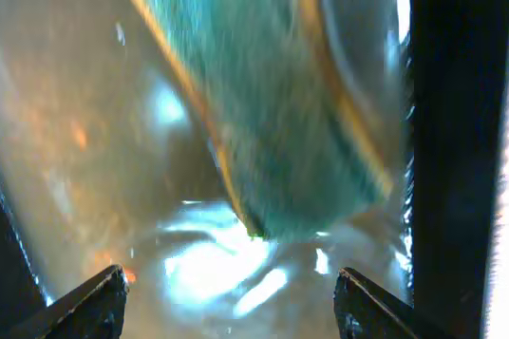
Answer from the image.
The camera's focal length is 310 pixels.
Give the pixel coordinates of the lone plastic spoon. Not visible.
